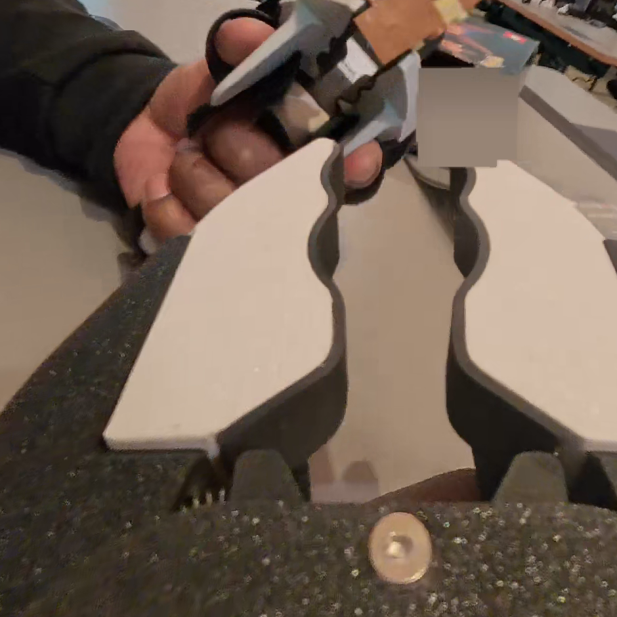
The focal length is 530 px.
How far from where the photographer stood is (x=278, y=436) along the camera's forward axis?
0.076 m

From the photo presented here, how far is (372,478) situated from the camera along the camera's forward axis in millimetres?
225

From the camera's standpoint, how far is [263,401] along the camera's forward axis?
2.86 inches

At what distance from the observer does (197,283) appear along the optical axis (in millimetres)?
89

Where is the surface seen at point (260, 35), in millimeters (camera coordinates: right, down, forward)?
(-19, -107, 195)

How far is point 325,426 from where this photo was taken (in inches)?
3.23

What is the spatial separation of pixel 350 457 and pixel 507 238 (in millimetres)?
157

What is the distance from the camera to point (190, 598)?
5.6 centimetres

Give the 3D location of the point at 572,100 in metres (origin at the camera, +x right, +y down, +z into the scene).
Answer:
(0.416, -0.322, 0.729)

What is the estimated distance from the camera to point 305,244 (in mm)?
93

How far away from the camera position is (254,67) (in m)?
0.171

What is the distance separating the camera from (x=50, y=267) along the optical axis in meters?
0.274

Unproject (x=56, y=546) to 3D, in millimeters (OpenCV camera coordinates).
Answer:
(-24, 22, 65)
